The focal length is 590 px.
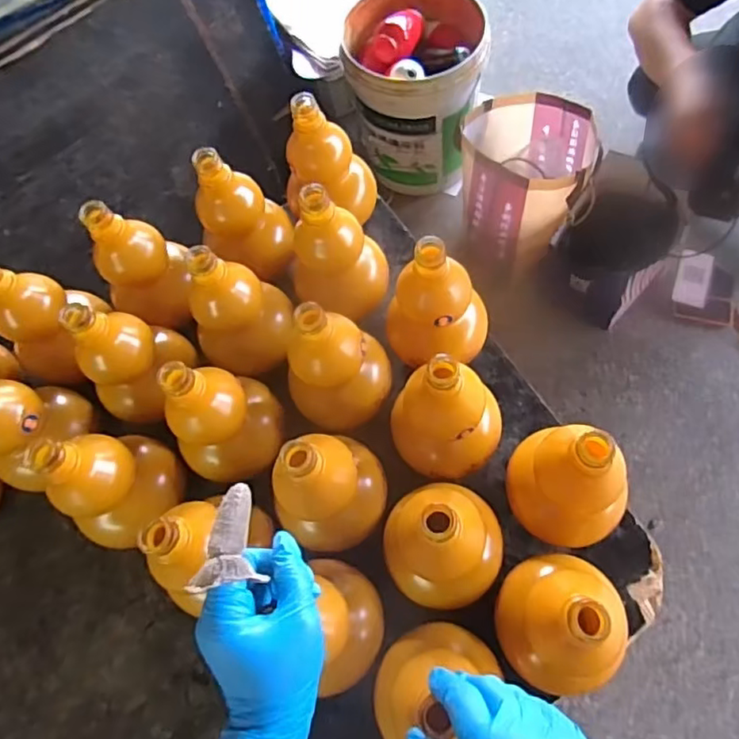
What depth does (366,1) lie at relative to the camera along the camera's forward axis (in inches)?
55.58

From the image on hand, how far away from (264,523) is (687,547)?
978 mm

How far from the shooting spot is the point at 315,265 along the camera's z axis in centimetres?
59.3

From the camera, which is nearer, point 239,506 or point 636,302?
point 239,506

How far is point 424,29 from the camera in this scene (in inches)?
55.68

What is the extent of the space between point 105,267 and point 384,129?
3.333 ft

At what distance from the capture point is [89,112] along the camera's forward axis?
4.100 feet

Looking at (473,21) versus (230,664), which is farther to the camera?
(473,21)

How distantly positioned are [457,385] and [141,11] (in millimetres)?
1192

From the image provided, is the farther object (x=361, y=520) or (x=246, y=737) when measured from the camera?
(x=361, y=520)

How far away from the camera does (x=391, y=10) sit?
1.408 m

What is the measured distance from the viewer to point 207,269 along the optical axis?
1.714ft

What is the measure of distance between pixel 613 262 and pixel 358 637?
116.1cm

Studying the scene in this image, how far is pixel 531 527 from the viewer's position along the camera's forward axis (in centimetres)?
52.2

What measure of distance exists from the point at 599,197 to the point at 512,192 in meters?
0.307

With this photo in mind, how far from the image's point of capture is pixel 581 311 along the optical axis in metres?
1.338

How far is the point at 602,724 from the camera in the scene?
1.068 metres

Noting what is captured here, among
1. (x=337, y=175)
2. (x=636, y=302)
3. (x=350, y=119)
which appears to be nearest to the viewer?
(x=337, y=175)

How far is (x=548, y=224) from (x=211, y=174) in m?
0.871

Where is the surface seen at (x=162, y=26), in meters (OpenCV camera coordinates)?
(-0.439, -0.731, 1.239)

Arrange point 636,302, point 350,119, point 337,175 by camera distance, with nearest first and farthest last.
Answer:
point 337,175 < point 636,302 < point 350,119

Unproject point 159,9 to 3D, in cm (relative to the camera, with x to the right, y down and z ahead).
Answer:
(-43.9, -75.9, 122.3)

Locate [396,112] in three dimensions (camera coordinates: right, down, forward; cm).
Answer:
(6.2, -59.4, 132.7)
